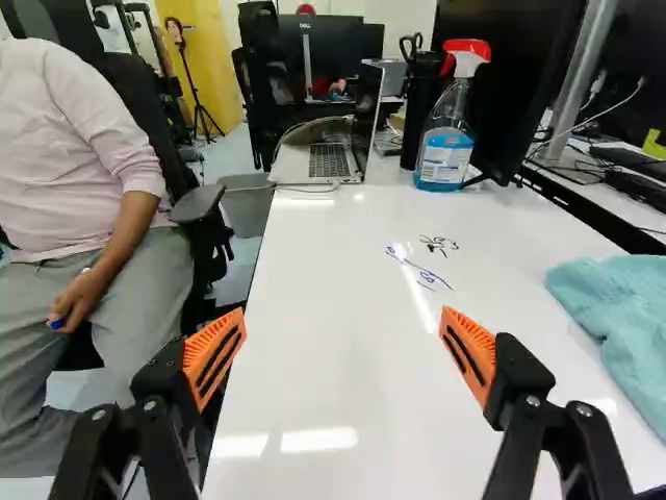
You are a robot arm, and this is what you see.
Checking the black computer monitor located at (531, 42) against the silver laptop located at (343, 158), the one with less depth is the black computer monitor.
